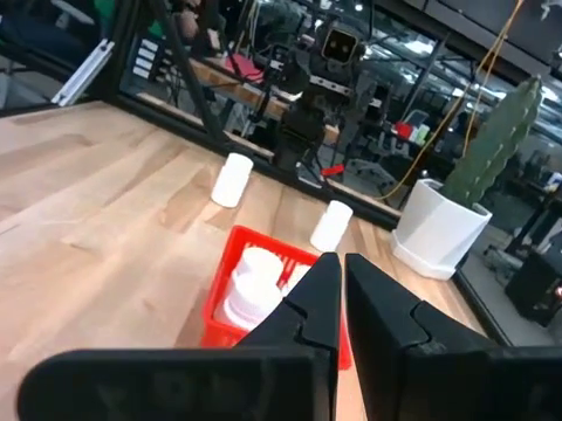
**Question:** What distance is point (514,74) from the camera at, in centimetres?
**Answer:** 404.3 cm

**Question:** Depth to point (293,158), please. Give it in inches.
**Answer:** 29.4 in

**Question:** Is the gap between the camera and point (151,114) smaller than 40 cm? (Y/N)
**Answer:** N

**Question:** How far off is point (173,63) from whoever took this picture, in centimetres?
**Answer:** 72.9 cm

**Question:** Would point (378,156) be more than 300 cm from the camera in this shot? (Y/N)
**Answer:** Y

